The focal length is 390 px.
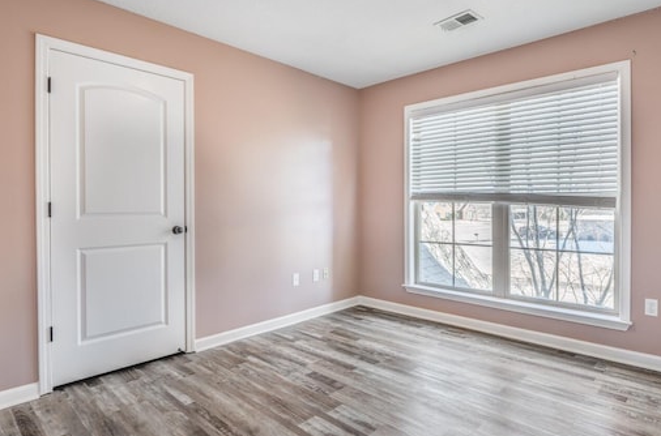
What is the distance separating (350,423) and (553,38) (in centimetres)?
322

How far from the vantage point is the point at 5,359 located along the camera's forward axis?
2.43m

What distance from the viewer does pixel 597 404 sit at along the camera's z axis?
2221 millimetres

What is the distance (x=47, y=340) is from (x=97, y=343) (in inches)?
11.5

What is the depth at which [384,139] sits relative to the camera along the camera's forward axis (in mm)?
4361

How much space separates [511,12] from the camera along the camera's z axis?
8.79 feet

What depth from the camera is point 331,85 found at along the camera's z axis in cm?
426

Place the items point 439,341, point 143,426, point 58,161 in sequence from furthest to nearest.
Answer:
1. point 439,341
2. point 58,161
3. point 143,426

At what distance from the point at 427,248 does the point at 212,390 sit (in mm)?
2480

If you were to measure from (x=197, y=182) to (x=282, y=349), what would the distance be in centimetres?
152

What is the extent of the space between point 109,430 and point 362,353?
170 cm

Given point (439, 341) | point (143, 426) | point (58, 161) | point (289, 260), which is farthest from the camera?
point (289, 260)

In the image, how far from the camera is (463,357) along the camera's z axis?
2969mm

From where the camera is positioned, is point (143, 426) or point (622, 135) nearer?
point (143, 426)

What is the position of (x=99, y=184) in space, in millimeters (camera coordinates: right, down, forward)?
(-1549, -228, 2748)

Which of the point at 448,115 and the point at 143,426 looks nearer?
the point at 143,426

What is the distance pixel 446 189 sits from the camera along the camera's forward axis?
3846mm

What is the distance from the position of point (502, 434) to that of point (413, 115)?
3033mm

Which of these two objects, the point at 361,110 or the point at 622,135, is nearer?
the point at 622,135

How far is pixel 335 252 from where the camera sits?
4378 millimetres

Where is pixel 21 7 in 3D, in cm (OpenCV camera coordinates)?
(-184, -126, 243)

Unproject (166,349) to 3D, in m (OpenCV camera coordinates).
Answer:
(-1.24, 1.00, 3.10)

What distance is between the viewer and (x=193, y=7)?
2.74 meters
